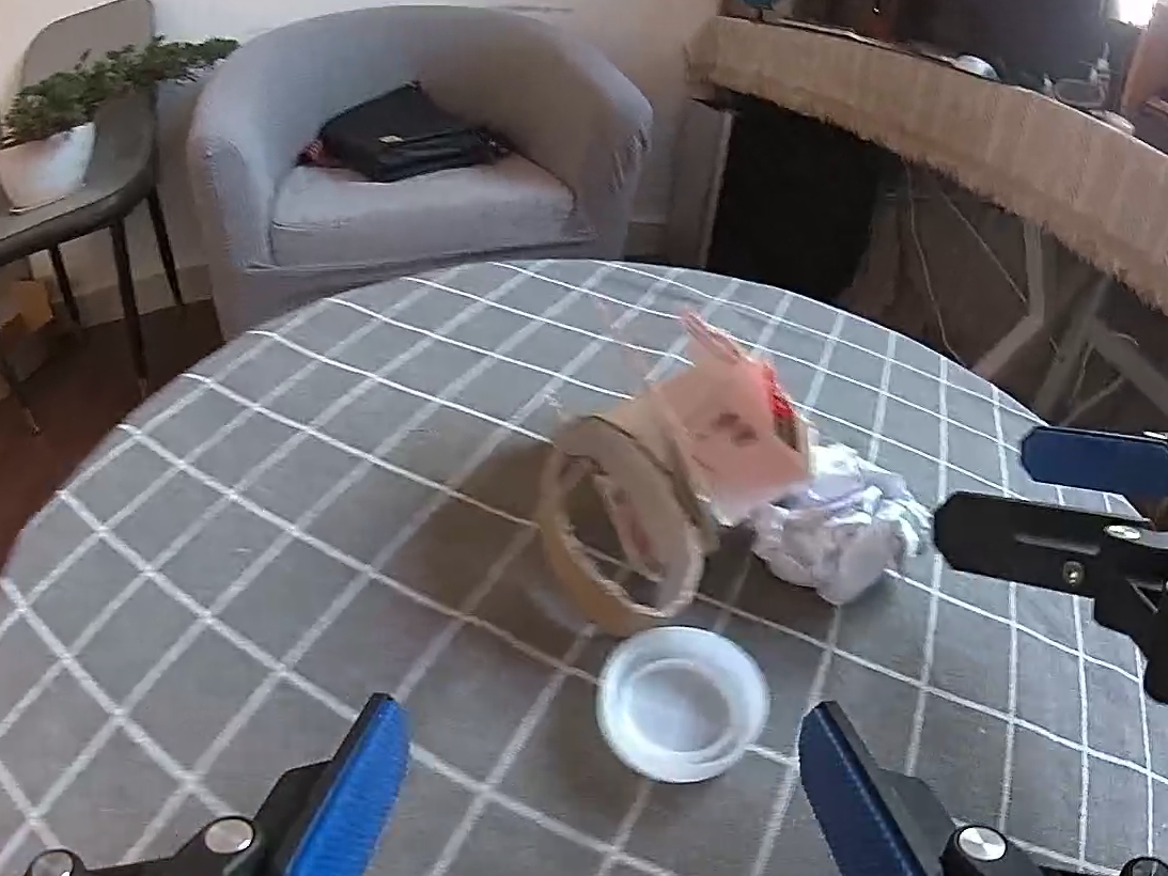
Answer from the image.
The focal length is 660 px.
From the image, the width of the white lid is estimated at 1.7 in.
